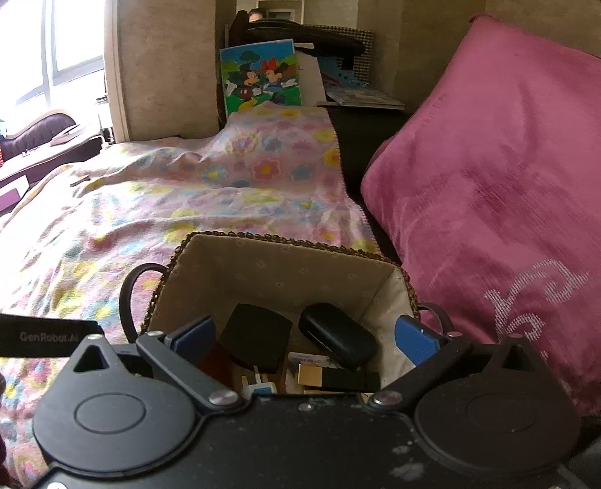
Question: What depth would a depth sensor at the camera report for the small white plug near (259, 384) (meters)? Roughly is fine. Digits only.
Answer: 0.23

Question: The flat black square case near (257, 337) — depth (meters)? Roughly is fine. Digits only.
Answer: 0.27

Question: The spot at pixel (453, 292) nearer to the lens than the dark loop handle near (128, 293)? Yes or no?
Answer: no

Question: Is the black oval case near (336, 335) in excess of 0.5m from the lens? Yes or no?
Answer: no

Question: Tell me the distance from the viewpoint to the tan cardboard box near (310, 374). In meters, please. Roughly is fine. Digits only.
Answer: 0.24

Question: Need to know if the spot at pixel (228, 344) is further from the camera than the spot at pixel (217, 149). Yes or no?
Answer: no

Question: In this picture, how far from the camera is the spot at pixel (80, 133) (meters)? Roughly is fine. Digits only.
Answer: 1.05

